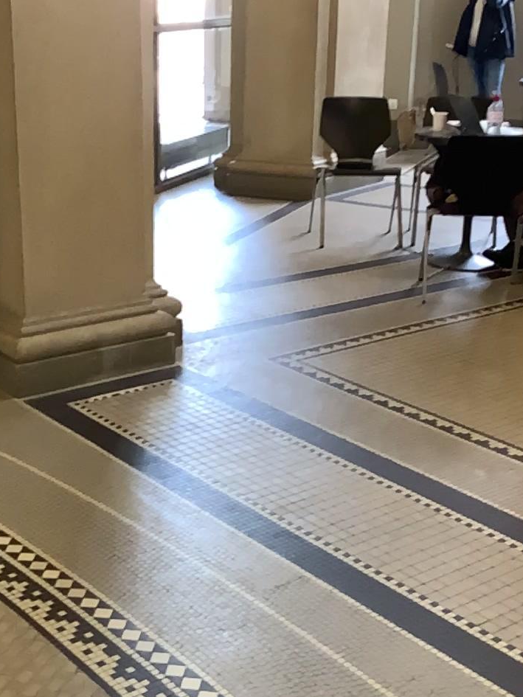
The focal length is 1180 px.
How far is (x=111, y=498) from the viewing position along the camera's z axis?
3.55 metres

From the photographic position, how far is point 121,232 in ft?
15.0

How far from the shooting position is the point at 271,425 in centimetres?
414

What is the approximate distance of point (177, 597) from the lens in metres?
2.99

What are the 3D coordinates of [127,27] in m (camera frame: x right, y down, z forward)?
(-0.49, -1.17, 4.30)

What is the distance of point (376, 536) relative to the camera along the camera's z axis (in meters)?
3.36

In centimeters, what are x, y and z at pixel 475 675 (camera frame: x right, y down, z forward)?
(49, 75, 270)

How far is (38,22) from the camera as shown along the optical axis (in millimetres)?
4166

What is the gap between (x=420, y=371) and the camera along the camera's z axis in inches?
186

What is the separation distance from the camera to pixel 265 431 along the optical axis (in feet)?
13.4

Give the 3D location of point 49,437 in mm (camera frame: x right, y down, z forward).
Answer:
(-722, 303, 3989)

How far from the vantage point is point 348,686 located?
2.64m
